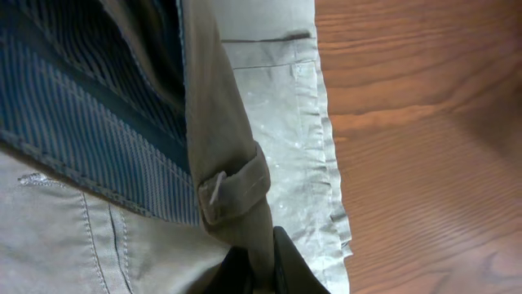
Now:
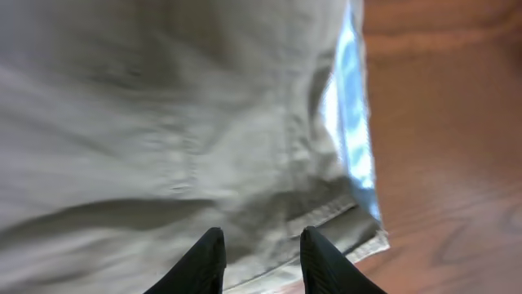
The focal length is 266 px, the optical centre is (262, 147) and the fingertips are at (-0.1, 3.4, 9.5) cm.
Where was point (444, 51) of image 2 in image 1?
[403, 123]
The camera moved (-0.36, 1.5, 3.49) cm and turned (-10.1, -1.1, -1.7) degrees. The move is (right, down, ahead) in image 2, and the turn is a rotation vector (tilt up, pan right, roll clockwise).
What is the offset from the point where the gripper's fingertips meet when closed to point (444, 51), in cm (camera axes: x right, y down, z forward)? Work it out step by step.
Same point in image 1: (403, 123)
Lens distortion: small
Without the rotation = (403, 123) rotated by (10.1, 1.1, 1.7) degrees = (416, 78)
Parallax in x = 416 - 444 = -28 px
Pixels from centre = 416 - 262 = 154 px
Depth = (focal length · move right - pixels from centre · move ahead) / parallax = (266 · (-0.36) - 154 · 3.49) / (-28) = (-95.76 - 537.46) / (-28) = -633.22 / (-28) = 22.6 cm
Right of the camera ≈ 15.6 cm
Down from the camera ≈ -8.3 cm
From the fingertips = (right, down, depth) - fingertips = (15.6, -8.3, 22.6) - (-0.1, 3.4, 9.5) = (15.7, -11.7, 13.1) cm
Between the fingers? no
